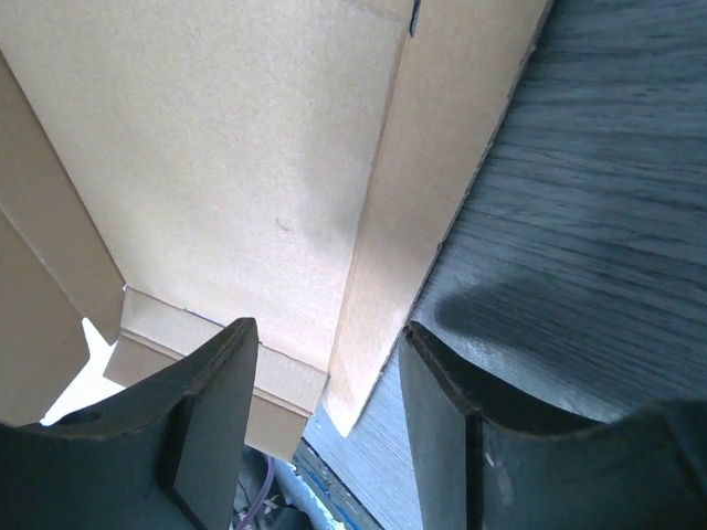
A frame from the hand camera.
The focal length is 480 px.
Along the camera's viewing axis, point <408, 75> is 10.1 cm out.
Point <408, 75> lies at a distance from point <189, 74> of about 6.6 cm.
Of point <132, 417> and point <76, 57>, the camera is closer to point <132, 417>.
The depth at point <493, 362> is 13.3 cm.
